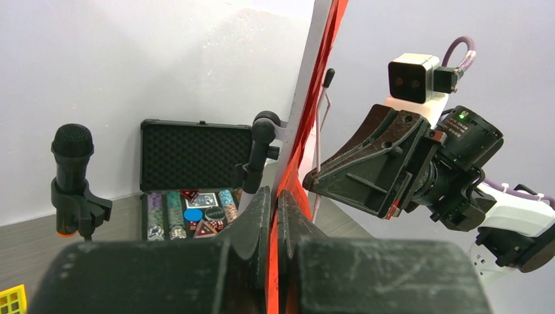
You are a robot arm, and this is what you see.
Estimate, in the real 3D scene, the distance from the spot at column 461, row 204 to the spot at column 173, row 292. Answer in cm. About 38.5 cm.
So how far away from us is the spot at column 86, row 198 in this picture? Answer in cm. Estimated at 44.2 cm.
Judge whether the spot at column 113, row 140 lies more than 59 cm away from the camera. yes
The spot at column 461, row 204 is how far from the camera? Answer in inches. I'd estimate 13.2 in.
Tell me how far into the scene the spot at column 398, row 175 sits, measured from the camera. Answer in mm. Its depth is about 259 mm.
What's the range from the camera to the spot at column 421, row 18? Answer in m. 0.825 m or so.
